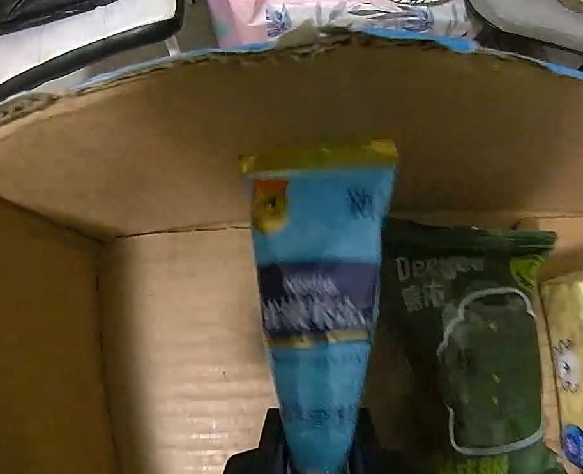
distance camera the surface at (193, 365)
6.2 in.
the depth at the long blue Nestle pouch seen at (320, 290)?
3.5 in.
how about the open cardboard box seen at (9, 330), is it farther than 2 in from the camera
Yes.
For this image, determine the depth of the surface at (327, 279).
3.5 in.
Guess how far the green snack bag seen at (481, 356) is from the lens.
4.7 in.
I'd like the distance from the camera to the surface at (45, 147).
3.2 in.
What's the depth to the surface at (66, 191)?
4.2 in.
